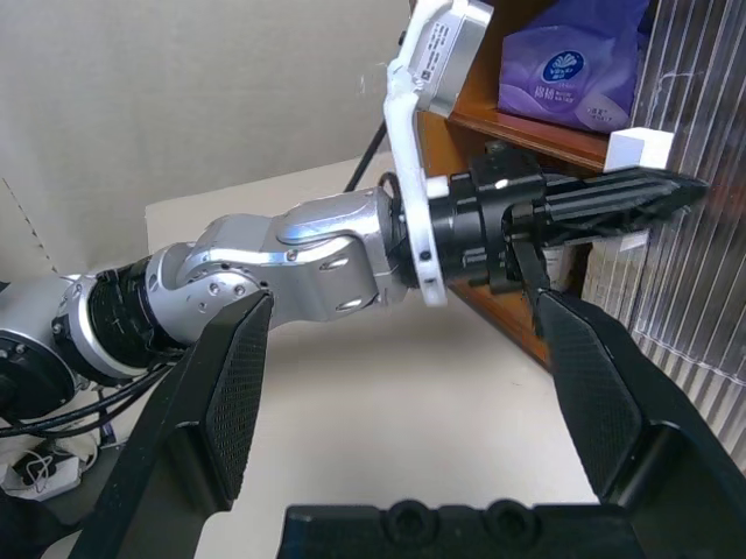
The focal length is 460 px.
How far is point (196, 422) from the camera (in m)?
0.069
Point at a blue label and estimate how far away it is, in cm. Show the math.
Location: (568, 63)
Opposite edges: (544, 69), (584, 62)
Apparent size = √((584 - 544)² + (69 - 62)²) = 41 px
Actual size ≈ 2.5 cm
Depth = focal length × actual size / apparent size = 460 × 2.5 / 41 = 28.0 cm
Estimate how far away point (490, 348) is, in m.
0.355
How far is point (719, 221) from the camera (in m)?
0.189
